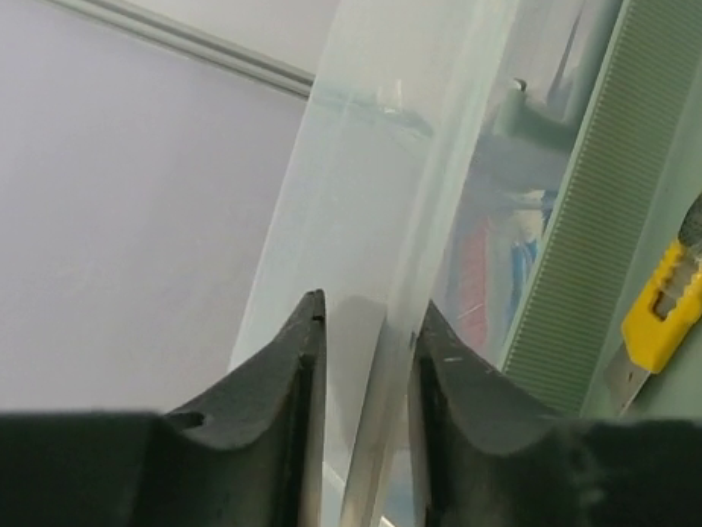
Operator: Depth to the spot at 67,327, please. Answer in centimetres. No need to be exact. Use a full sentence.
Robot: The spot at 67,327 sits 73 cm from the camera.
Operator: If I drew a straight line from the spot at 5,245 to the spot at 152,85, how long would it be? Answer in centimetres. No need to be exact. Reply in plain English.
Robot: Straight-line distance, the spot at 5,245 to the spot at 152,85: 27 cm.
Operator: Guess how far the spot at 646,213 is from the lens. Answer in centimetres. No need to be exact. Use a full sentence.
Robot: In camera coordinates, the spot at 646,213 has a depth of 24 cm.
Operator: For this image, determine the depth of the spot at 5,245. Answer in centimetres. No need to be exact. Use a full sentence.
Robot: The spot at 5,245 has a depth from the camera of 71 cm.
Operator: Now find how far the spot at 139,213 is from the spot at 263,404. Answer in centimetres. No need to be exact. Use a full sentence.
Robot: Measured point to point, the spot at 263,404 and the spot at 139,213 are 74 cm apart.
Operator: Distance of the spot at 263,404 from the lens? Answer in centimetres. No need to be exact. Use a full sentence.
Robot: In camera coordinates, the spot at 263,404 has a depth of 8 cm.
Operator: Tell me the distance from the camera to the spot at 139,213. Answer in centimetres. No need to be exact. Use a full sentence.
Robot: The depth of the spot at 139,213 is 77 cm.
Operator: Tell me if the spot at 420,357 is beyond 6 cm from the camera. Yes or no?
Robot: Yes.
